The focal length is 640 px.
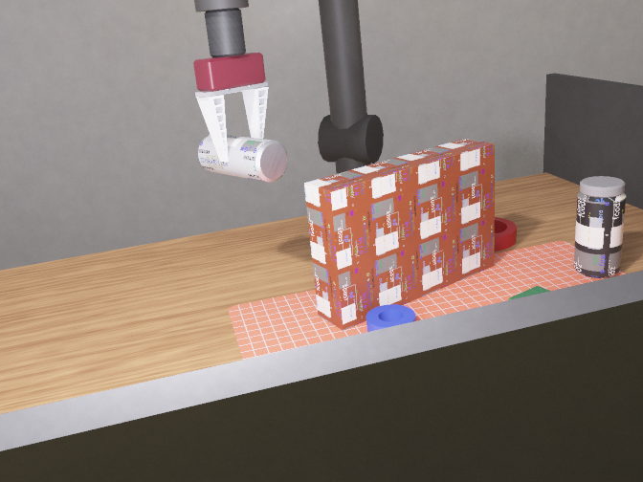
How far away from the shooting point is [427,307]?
885mm

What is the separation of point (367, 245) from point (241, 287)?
0.869ft

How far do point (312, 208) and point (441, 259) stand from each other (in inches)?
8.59

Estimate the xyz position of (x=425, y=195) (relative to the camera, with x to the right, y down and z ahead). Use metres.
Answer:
(0.140, -0.061, 0.868)

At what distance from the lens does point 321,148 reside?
3.774ft

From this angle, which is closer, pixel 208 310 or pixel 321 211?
pixel 321 211

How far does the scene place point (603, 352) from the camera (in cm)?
23.4

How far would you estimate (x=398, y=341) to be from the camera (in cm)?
21.9

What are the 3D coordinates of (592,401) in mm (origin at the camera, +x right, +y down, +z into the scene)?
(101, 60, 240)

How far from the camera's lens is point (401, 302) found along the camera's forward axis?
894 millimetres

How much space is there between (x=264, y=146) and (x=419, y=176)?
0.212 metres

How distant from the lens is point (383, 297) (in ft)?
2.858

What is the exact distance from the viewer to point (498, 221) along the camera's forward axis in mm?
1111

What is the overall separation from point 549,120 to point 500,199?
0.780ft

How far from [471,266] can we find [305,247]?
0.312 meters

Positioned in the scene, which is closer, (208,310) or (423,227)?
(423,227)

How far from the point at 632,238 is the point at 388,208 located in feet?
1.543

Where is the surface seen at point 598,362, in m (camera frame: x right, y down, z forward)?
(0.101, 0.044, 0.235)

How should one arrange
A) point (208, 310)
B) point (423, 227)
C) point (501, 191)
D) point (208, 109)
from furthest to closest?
point (501, 191) > point (208, 310) > point (423, 227) > point (208, 109)

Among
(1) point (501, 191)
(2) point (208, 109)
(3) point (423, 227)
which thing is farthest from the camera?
(1) point (501, 191)

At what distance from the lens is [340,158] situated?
1152 millimetres

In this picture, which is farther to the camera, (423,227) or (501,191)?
(501,191)

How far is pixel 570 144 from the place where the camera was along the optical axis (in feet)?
4.360
